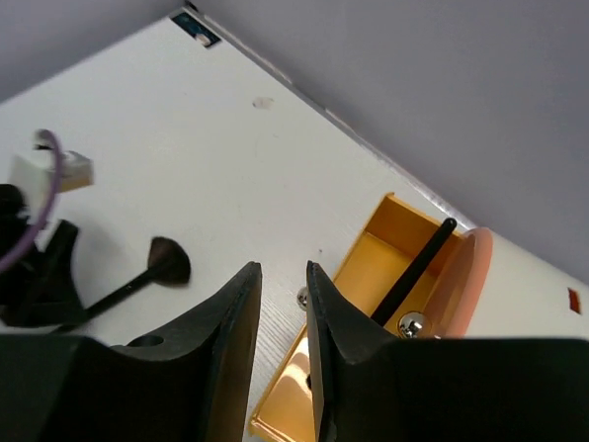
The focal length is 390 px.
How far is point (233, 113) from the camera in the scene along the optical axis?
60.2 centimetres

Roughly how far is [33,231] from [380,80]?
429 millimetres

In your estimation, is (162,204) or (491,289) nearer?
(491,289)

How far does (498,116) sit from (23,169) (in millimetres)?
471

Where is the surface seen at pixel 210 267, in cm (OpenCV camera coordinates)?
(-10.4, 5.8, 48.3)

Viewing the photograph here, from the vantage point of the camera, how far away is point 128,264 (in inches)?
18.93

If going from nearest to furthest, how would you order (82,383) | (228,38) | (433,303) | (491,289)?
(82,383)
(491,289)
(433,303)
(228,38)

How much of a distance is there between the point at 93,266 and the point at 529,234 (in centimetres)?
55.1

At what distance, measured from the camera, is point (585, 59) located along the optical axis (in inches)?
12.82

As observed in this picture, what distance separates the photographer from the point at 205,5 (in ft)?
2.330

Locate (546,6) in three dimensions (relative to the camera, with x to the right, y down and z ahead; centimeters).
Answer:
(21.2, -18.0, 32.3)

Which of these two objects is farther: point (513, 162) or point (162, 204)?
point (162, 204)

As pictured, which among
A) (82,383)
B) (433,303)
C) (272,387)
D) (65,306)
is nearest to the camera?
(82,383)

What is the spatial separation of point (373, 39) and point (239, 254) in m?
0.315

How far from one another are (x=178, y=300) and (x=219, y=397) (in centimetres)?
40.6

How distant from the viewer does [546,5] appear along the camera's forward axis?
0.322 meters

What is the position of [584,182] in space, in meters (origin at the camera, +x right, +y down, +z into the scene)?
(0.299, -0.040, 0.392)

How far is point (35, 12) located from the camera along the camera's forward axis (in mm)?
589

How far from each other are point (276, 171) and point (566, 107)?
34.5 cm

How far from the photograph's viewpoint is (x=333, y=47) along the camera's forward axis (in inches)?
21.19

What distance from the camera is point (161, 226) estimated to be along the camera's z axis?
0.507 metres

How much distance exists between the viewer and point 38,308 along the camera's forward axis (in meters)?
0.356
